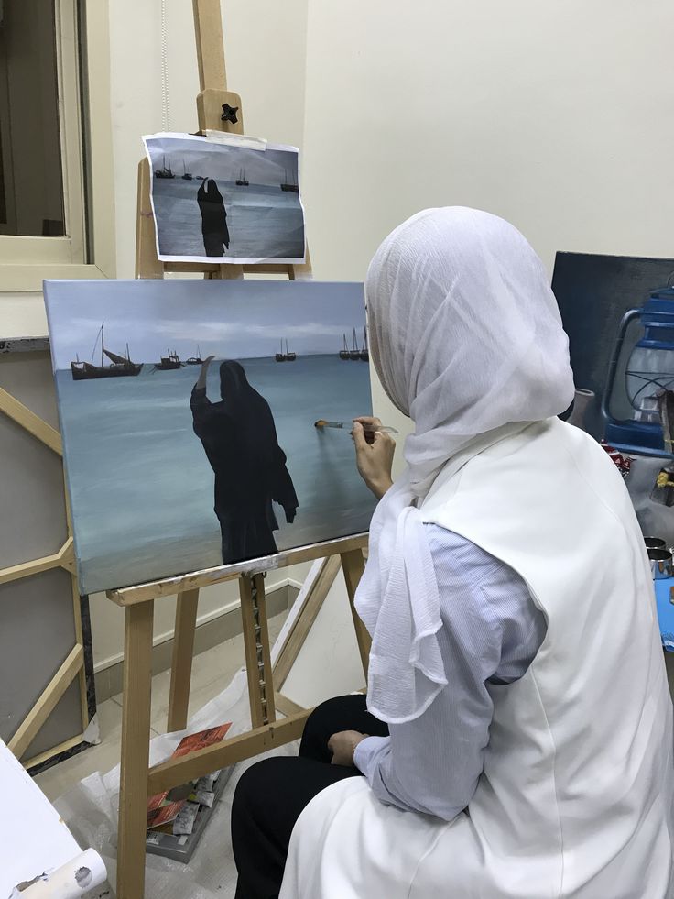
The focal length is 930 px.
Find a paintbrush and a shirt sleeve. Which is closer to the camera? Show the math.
Paintbrush: at (351, 425), depth ≈ 186.3 cm
Shirt sleeve: at (464, 704), depth ≈ 119.4 cm
Depths: 119.4 < 186.3
Closer: shirt sleeve
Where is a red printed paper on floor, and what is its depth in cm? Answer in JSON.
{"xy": [201, 740], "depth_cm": 192.1}
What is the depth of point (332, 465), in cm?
183.8
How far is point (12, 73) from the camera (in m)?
1.92
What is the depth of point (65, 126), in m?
1.99
